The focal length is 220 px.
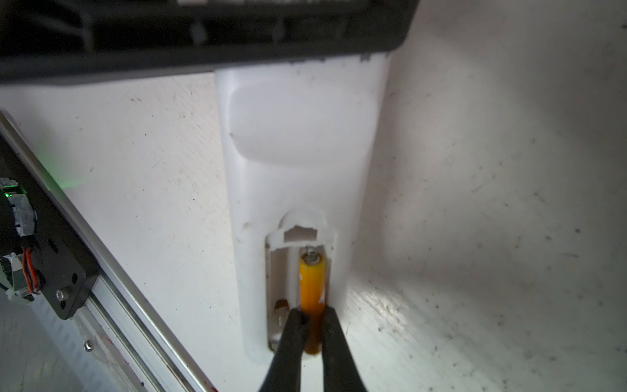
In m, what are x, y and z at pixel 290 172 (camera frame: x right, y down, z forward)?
(-0.007, -0.006, 0.069)

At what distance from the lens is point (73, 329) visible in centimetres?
21.3

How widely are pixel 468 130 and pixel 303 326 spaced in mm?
104

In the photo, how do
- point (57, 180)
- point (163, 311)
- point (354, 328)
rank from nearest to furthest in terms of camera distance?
point (354, 328) → point (163, 311) → point (57, 180)

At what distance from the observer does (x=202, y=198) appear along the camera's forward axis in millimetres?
147

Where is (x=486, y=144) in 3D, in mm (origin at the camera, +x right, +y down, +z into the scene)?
(75, -19, 94)

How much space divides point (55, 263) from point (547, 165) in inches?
13.69

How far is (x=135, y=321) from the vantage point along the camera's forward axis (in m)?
0.188

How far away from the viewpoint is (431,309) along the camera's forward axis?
0.361 ft

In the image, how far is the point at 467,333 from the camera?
0.348ft

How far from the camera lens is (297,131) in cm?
6.5

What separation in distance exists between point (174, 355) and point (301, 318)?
15.9 centimetres

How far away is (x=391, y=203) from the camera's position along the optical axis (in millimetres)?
110

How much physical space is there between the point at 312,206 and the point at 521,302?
10.4cm

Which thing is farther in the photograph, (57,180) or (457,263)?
(57,180)

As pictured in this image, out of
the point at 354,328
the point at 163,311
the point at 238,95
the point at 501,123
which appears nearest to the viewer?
the point at 238,95

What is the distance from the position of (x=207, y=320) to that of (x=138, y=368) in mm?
104

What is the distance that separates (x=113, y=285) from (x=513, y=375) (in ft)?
0.925

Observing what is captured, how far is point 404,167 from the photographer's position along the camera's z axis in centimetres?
10.6

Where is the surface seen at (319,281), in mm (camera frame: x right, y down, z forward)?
(3, 31, 81)

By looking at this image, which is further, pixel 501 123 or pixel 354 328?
pixel 354 328

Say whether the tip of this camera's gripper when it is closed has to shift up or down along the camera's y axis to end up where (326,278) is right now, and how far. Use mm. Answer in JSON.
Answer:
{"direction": "up", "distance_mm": 20}

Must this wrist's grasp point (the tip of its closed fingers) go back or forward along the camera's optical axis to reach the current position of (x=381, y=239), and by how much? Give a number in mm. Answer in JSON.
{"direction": "forward", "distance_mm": 19}

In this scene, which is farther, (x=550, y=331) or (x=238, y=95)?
(x=550, y=331)

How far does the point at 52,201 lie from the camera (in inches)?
7.98

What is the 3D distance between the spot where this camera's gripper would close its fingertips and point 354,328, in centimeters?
4.4

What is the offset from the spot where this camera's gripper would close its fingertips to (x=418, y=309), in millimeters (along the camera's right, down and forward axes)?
(55, 6, 18)
